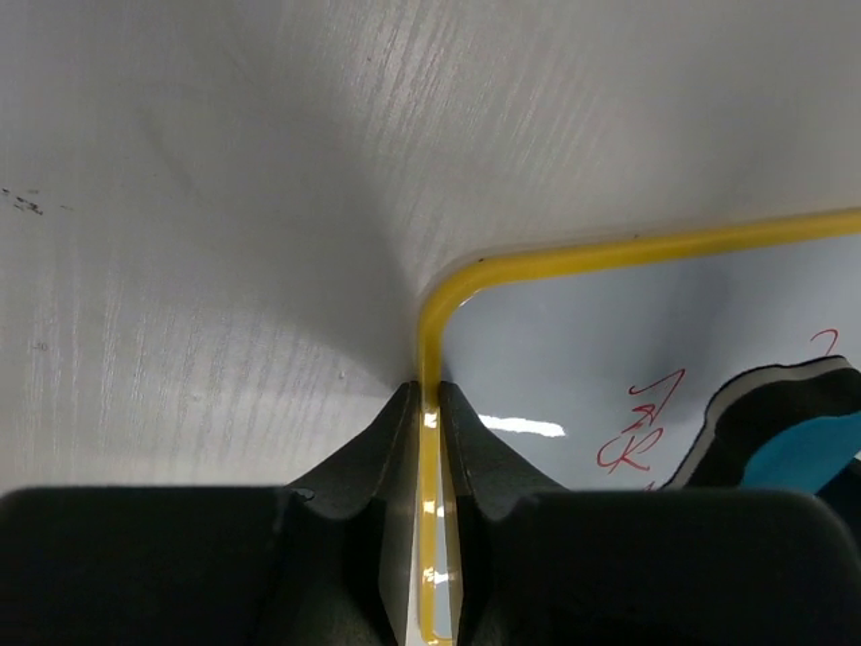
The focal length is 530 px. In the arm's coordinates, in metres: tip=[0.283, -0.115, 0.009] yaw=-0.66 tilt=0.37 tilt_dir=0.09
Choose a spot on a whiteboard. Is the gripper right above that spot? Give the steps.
Whiteboard: pixel (565, 350)
Going straight down, the gripper lands at: (426, 391)
Offset right in the image ≈ 0.042 m
Offset up in the image ≈ 0.006 m
Image right, in the arm's axes = (cos(yaw), sin(yaw)) = (cos(-0.66), sin(-0.66)) = (0.790, -0.613)
Image up, in the arm's axes = (-sin(yaw), cos(yaw)) = (0.613, 0.790)
Move = offset right * image right + offset up * image up = 0.042 * (0.790, -0.613) + 0.006 * (0.613, 0.790) = (0.037, -0.021) m
Goal = tip + move = (0.283, -0.115) + (0.037, -0.021) = (0.320, -0.136) m
Length of the move = sqrt(0.037^2 + (-0.021)^2) = 0.043 m
Lined up (within 0.02 m)? 0.043 >= 0.02, so no
